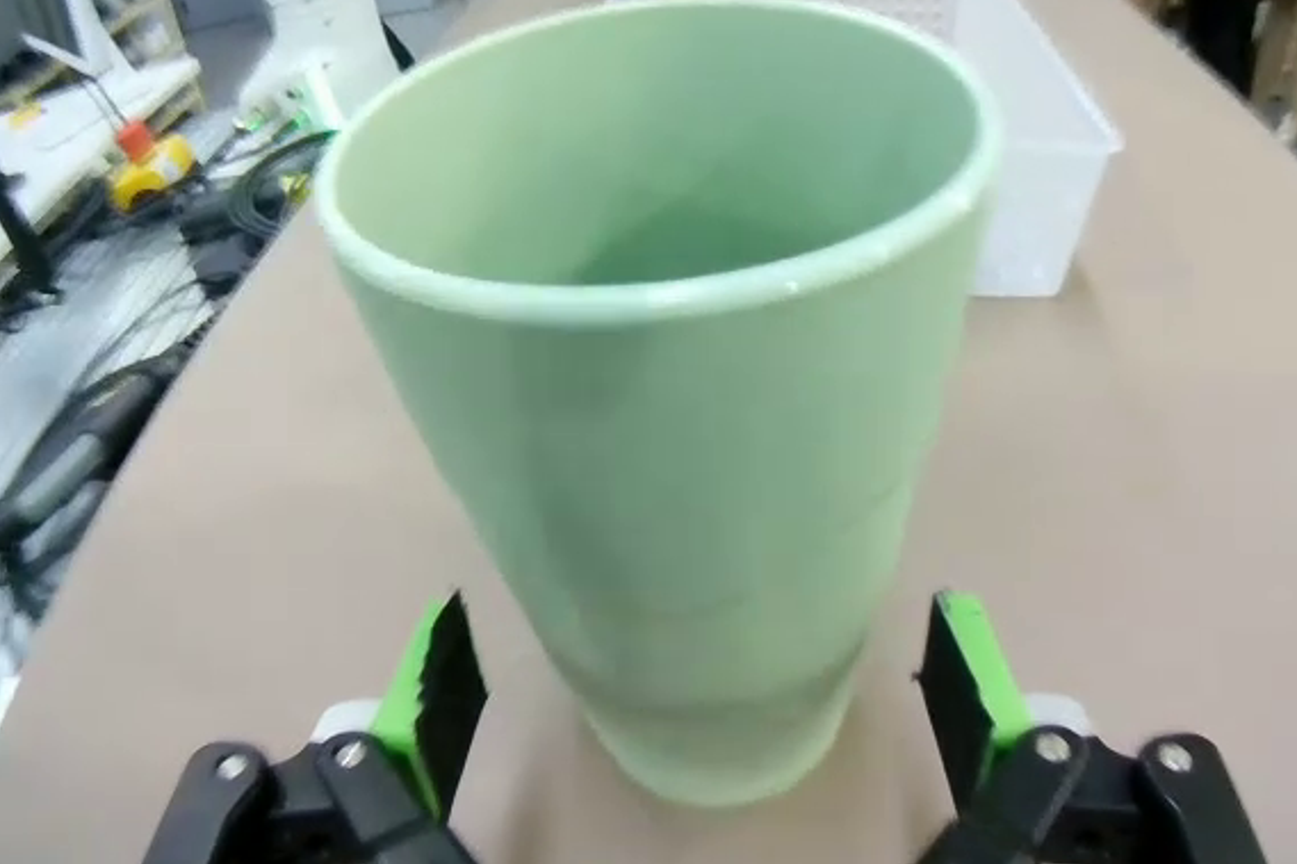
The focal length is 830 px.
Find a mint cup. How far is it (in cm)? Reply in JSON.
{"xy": [666, 402], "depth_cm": 7.8}
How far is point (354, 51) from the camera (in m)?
0.760
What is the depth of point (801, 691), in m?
0.136
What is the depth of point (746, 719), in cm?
13.8
